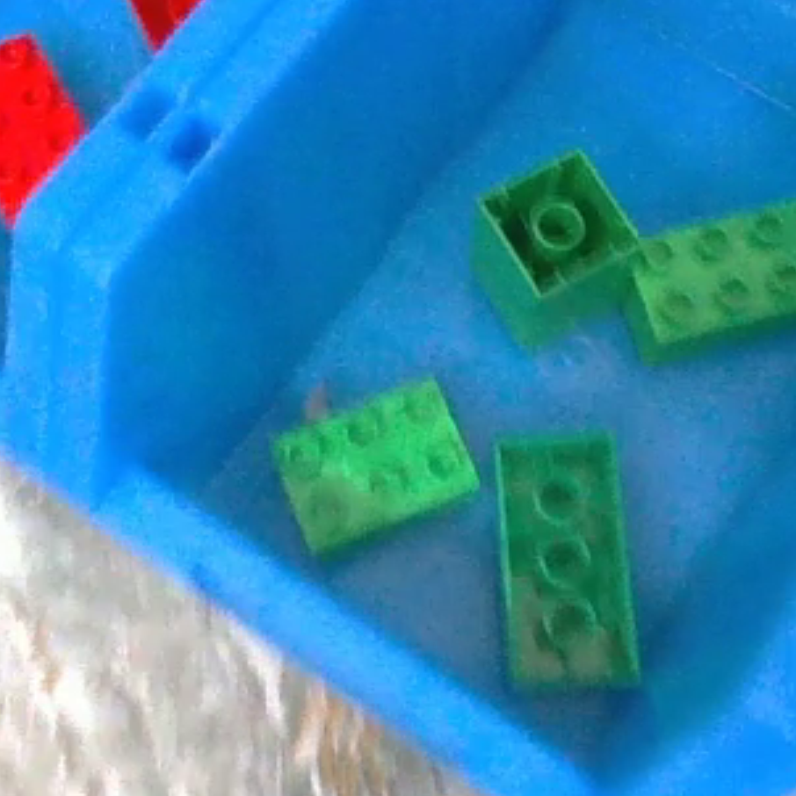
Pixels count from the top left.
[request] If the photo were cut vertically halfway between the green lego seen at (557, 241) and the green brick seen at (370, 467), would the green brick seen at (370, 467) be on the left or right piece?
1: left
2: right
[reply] 1
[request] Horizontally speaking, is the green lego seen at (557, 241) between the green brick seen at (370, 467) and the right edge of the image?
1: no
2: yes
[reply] 2
